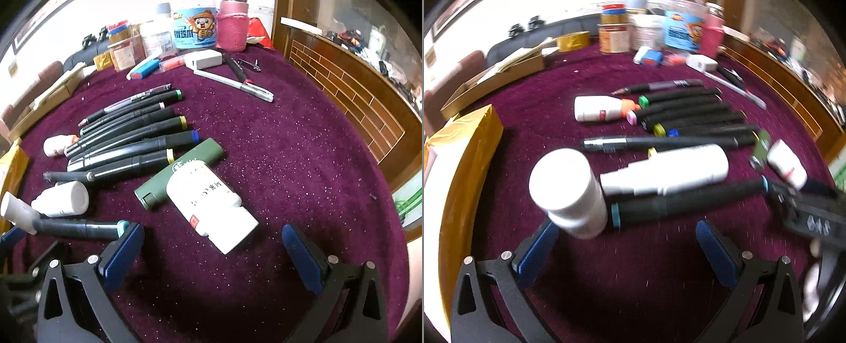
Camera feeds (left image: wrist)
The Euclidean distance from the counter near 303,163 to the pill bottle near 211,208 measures 10.8 cm.
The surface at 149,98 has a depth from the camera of 17.9 cm.
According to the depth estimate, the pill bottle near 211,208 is 8.7 cm from the camera.
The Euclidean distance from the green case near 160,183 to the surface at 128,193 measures 3.7 cm.
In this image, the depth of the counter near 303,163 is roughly 14.0 cm.
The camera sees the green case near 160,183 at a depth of 11.9 cm.
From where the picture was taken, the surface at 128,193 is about 12.8 cm away.
